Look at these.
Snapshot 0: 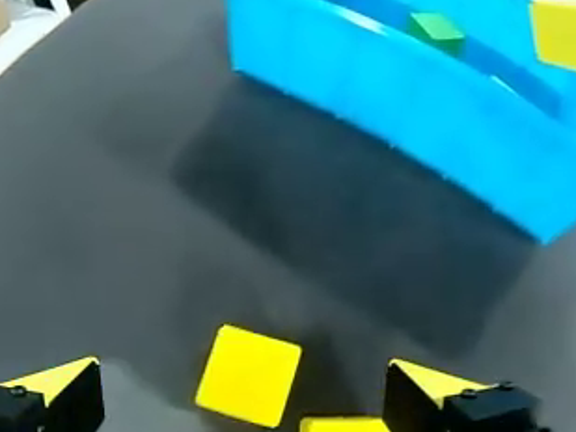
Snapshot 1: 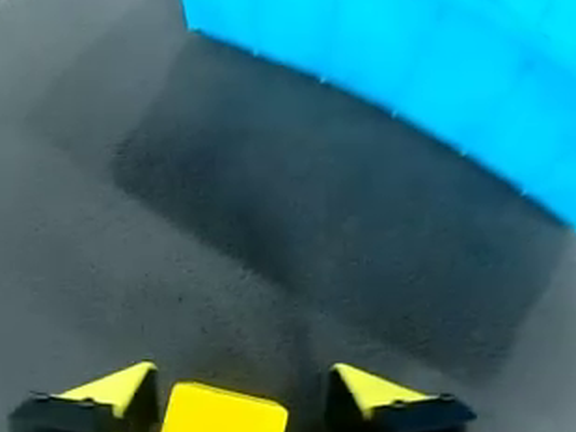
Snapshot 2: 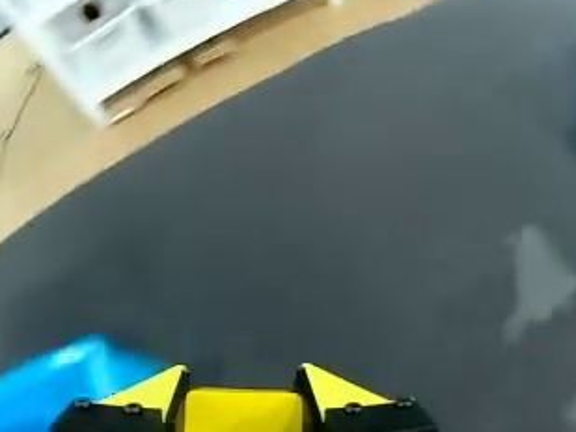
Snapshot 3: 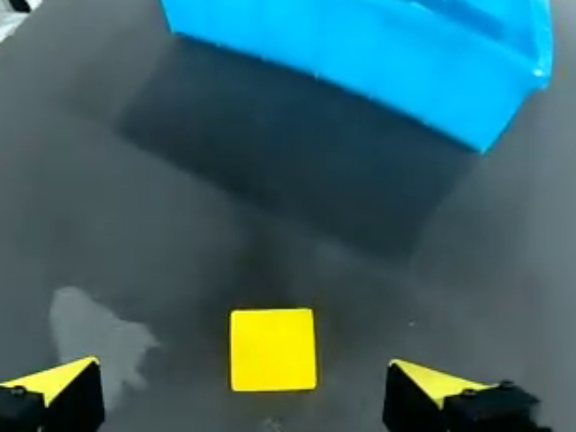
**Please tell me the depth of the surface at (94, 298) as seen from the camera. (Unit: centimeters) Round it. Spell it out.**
seventeen centimetres

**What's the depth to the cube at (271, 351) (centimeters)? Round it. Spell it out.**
thirteen centimetres

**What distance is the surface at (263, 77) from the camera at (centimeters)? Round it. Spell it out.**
twenty-three centimetres

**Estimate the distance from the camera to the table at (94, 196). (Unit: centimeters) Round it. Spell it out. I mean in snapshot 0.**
nineteen centimetres

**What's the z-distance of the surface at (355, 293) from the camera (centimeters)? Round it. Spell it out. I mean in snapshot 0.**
eighteen centimetres

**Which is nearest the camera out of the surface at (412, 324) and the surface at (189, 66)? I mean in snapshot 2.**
the surface at (412, 324)

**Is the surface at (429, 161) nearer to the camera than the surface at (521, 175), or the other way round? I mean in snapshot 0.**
the surface at (521, 175)

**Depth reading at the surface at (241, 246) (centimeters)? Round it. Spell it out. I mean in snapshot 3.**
eighteen centimetres

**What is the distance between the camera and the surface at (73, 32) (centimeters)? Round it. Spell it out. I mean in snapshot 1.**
eighteen centimetres

